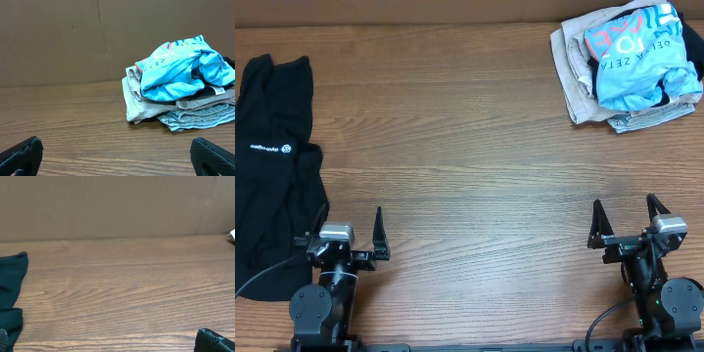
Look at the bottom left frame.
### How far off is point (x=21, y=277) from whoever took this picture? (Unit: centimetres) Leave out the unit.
41.8

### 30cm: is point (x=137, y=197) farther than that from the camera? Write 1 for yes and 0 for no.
1

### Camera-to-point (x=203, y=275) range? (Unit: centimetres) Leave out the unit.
45.4

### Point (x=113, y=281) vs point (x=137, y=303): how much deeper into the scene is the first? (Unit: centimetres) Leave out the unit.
5.8

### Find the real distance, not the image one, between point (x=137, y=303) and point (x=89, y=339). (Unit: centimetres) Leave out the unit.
11.5

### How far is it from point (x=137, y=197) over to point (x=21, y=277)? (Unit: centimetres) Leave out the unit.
36.7

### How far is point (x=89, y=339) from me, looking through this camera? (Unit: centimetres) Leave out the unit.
29.3

